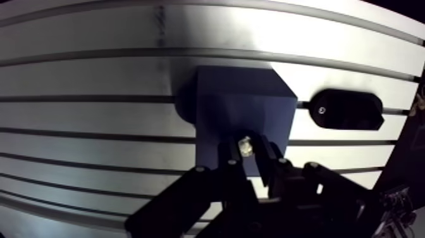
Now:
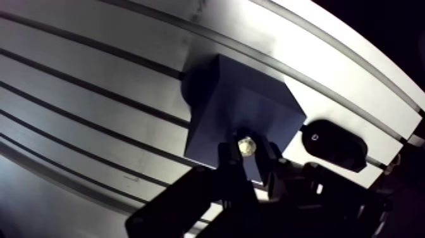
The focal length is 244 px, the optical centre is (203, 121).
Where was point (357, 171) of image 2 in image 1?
[377, 129]
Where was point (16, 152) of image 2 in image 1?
[57, 212]
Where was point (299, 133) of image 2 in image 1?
[304, 111]
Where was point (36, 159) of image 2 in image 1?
[77, 212]
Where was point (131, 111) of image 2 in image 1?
[141, 145]
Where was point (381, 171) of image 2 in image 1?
[405, 117]
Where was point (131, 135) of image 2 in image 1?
[150, 166]
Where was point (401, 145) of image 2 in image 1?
[417, 84]
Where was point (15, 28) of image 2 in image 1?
[12, 107]
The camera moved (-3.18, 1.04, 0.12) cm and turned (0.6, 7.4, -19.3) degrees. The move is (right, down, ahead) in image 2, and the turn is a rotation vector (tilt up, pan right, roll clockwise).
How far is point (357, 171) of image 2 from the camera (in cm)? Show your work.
In image 1: (377, 129)
Lens distortion: too large to triangulate
Depth ≈ 24.2 cm
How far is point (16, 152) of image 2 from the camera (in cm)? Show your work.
In image 1: (57, 212)
Lens distortion: too large to triangulate
Depth ≈ 31.0 cm
